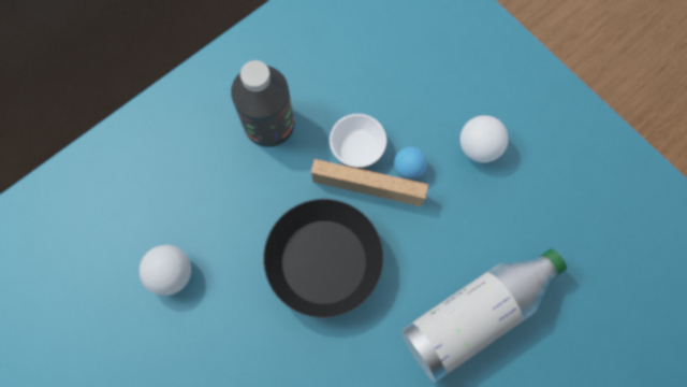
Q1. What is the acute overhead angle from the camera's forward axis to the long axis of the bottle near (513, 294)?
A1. Approx. 56 degrees

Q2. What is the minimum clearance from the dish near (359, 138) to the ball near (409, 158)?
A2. Approx. 1.7 cm

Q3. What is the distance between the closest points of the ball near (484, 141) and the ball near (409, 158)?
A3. Approx. 4.7 cm

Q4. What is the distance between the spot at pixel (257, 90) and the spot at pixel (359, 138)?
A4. Approx. 16.6 cm

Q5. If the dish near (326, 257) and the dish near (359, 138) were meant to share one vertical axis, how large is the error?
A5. Approx. 15.2 cm

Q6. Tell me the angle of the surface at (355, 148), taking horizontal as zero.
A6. Approx. 0 degrees

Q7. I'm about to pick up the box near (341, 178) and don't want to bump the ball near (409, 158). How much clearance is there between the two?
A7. Approx. 0.8 cm

